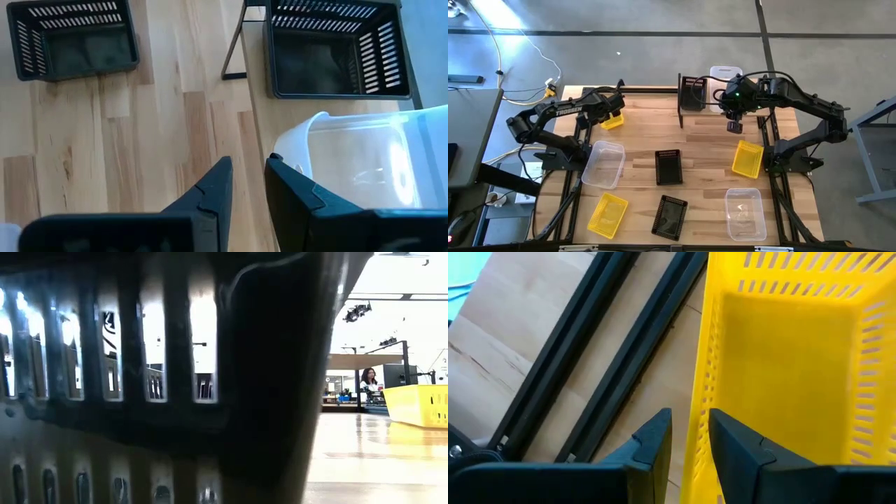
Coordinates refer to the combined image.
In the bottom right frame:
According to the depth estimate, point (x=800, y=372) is 16.1 cm from the camera.
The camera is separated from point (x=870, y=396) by 14.3 cm.
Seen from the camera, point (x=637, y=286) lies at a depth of 18.5 cm.
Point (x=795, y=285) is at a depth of 15.2 cm.
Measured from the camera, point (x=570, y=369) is 18.9 cm away.
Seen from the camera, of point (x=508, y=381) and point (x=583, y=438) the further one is point (x=508, y=381).
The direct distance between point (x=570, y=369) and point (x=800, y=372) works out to 17.8 cm.
